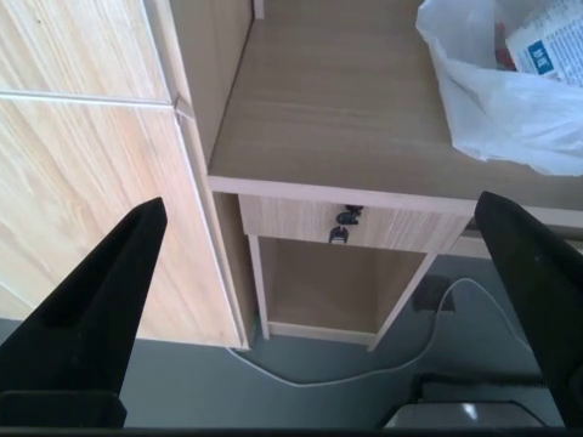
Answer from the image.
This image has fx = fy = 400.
Question: Estimate how far from the lens the small black latch at pixel (345,220) is. Reply in plain English.
Answer: The z-distance from the camera to the small black latch at pixel (345,220) is 0.470 meters.

Question: Estimate how far from the lens the pale cabinet drawers at pixel (15,146) is. Reply in plain English.
Answer: The z-distance from the camera to the pale cabinet drawers at pixel (15,146) is 0.407 meters.

Question: Estimate how far from the lens point (203,47) is. Reply in plain English.
Answer: The z-distance from the camera to point (203,47) is 0.386 meters.

Question: Estimate how far from the lens the crumpled bag at pixel (525,114) is. Reply in plain English.
Answer: The z-distance from the camera to the crumpled bag at pixel (525,114) is 0.403 meters.

